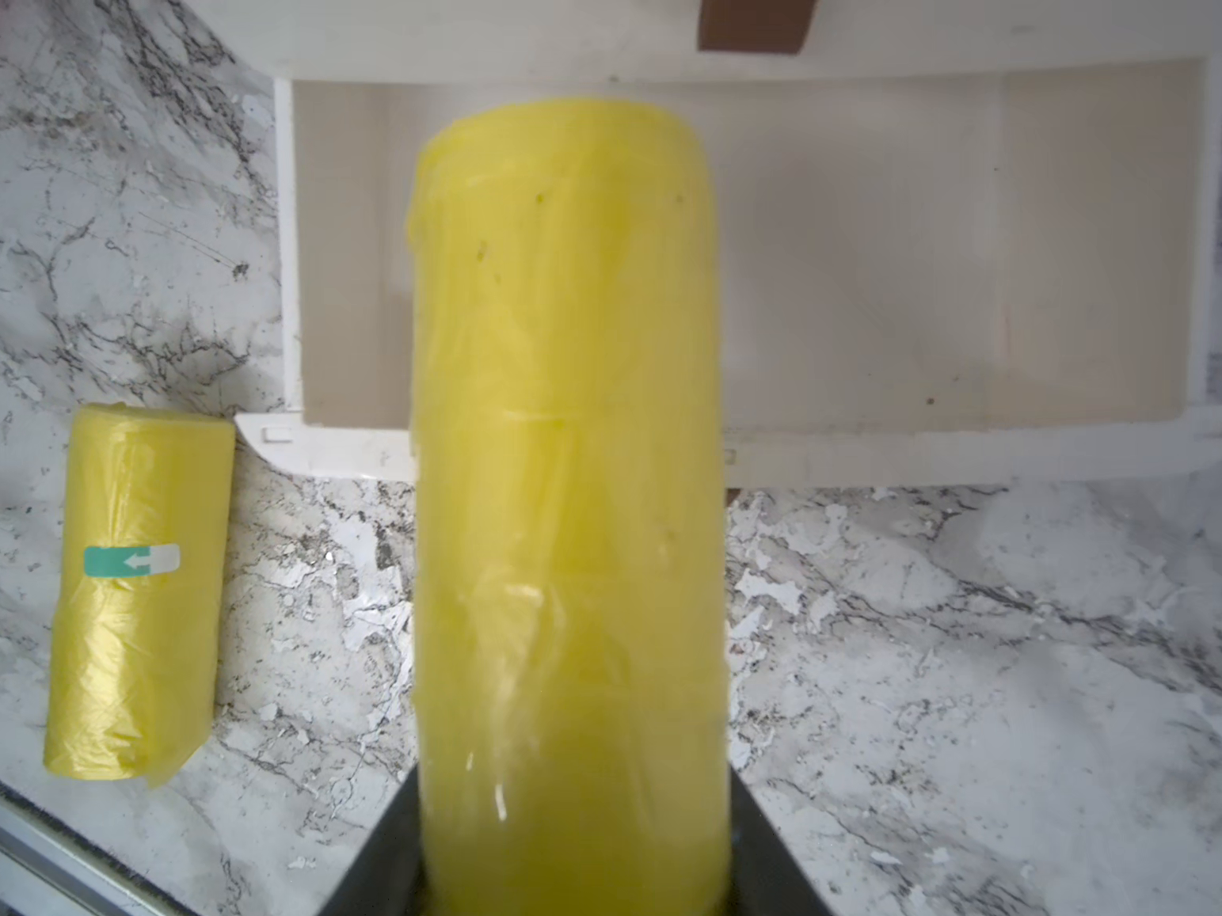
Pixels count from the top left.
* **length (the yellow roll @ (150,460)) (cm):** 12.7
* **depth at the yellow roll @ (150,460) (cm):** 18.7
